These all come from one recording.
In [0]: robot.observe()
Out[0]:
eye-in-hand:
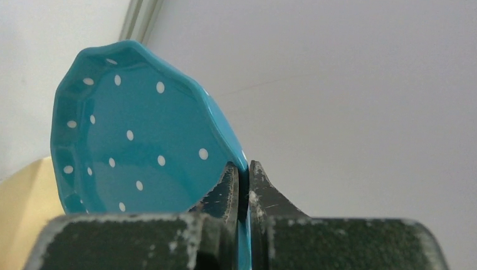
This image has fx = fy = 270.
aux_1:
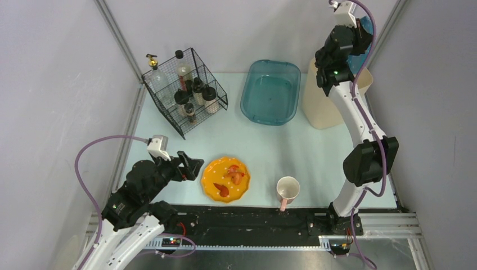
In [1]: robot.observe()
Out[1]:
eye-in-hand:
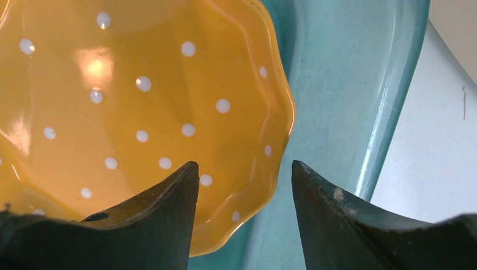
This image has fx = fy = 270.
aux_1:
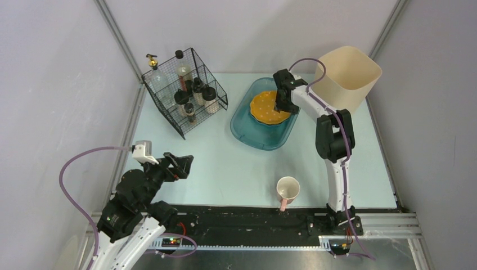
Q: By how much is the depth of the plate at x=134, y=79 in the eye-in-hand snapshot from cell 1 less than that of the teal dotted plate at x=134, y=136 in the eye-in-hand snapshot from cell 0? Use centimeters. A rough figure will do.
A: 5
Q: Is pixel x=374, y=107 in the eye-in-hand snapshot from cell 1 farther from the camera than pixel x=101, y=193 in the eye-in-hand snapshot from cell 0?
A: no
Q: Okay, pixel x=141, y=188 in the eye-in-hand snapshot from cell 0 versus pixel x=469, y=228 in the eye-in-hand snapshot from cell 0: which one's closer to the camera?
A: pixel x=141, y=188 in the eye-in-hand snapshot from cell 0
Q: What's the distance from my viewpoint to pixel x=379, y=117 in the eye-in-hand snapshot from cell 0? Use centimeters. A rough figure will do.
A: 32
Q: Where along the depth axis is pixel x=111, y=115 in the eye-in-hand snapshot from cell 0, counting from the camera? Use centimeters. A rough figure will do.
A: 21
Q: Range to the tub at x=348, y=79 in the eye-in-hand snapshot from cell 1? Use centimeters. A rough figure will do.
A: 18
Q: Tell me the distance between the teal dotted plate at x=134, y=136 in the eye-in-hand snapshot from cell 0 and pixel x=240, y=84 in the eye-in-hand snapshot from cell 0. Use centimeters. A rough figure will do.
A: 22
